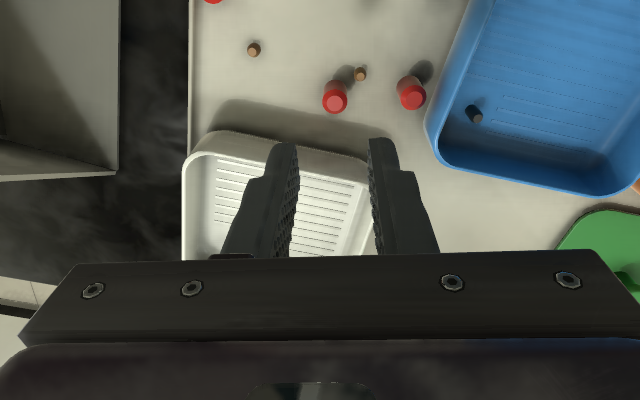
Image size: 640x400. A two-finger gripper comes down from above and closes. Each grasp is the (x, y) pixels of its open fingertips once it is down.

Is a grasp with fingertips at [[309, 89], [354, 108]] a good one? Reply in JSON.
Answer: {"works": true}

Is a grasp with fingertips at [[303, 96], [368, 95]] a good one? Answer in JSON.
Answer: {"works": true}

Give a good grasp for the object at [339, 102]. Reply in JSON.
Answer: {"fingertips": [[307, 92], [363, 95]]}

